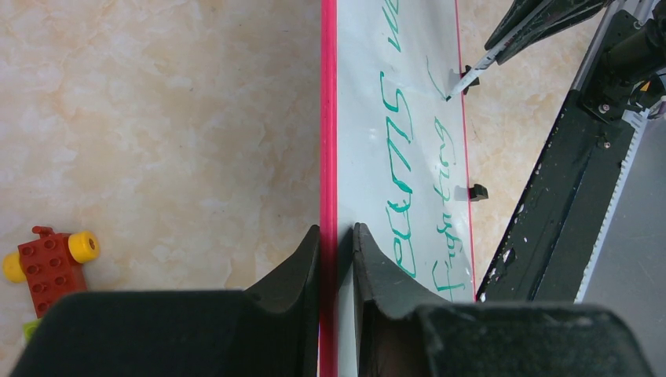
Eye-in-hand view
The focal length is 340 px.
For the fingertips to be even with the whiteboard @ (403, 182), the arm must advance 54mm.
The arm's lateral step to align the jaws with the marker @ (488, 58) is 132mm to the right.
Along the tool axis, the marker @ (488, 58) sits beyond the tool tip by 198mm.
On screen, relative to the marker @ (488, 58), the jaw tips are lower.
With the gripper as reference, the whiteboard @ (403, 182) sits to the right.
